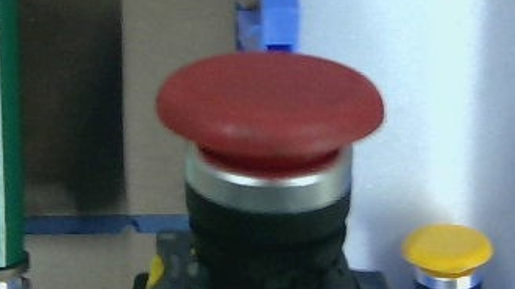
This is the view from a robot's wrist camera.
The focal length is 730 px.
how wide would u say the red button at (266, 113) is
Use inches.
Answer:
1.6 in
